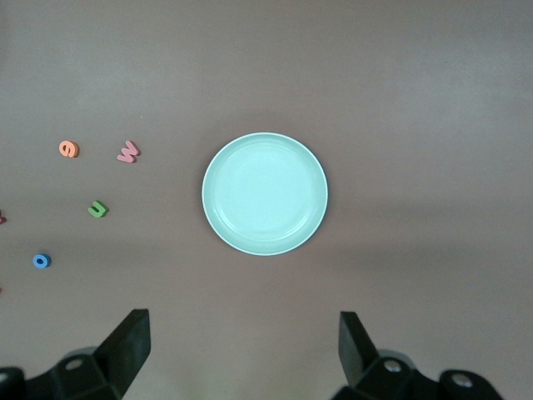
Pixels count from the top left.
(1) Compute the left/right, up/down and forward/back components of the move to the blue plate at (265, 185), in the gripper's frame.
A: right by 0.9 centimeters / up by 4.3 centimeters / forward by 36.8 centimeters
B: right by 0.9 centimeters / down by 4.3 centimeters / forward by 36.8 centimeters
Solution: A
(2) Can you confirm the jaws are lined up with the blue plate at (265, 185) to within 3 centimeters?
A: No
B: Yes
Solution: A
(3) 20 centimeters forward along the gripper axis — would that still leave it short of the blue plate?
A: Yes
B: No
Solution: A
